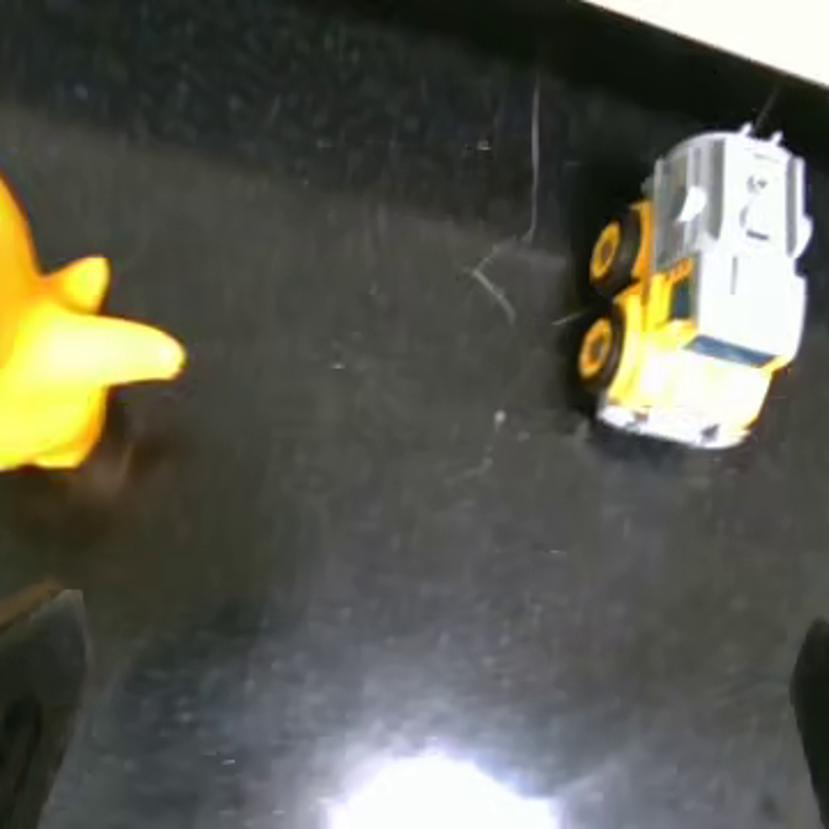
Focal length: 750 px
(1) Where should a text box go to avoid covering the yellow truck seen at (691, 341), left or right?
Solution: left
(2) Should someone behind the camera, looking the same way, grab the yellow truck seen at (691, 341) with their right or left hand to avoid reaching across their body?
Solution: right
